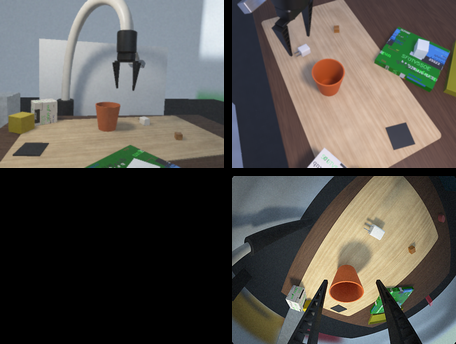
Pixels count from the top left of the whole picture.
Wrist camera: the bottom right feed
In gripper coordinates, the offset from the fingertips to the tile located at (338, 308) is 4.0 cm to the left, 30.7 cm down and 11.8 cm forward.
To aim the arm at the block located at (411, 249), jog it 18.8 cm to the right and 0.8 cm up.
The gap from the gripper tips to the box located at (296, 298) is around 25.6 cm.
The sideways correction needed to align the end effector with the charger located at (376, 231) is 5.8 cm to the right.
